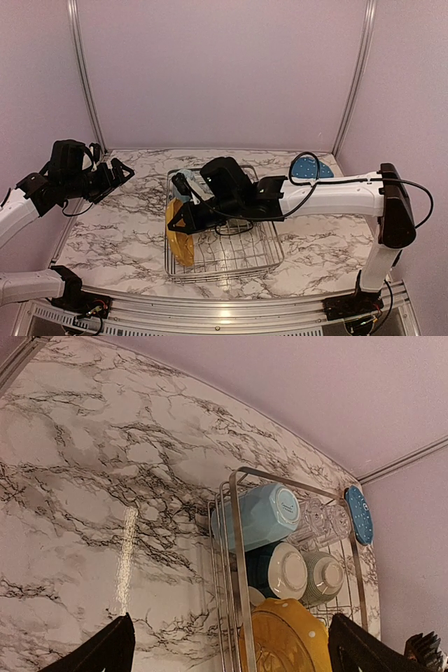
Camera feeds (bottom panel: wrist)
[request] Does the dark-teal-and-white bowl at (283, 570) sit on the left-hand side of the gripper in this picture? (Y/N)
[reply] N.
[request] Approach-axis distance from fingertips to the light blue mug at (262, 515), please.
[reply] 18.6 cm.
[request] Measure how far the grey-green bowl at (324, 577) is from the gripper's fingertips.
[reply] 34.4 cm.
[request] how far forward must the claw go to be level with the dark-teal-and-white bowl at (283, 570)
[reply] 18.9 cm.
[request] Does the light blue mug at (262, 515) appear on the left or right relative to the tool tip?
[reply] Right.
